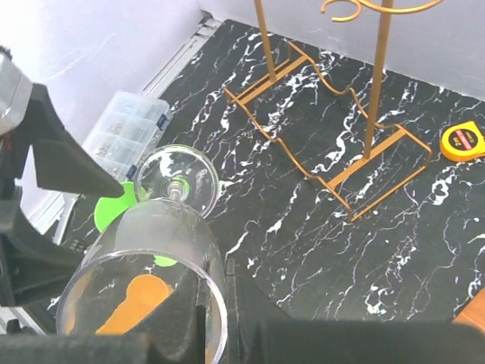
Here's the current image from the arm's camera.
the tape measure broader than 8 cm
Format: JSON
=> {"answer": false}
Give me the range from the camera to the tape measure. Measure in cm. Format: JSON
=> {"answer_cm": 58.4}
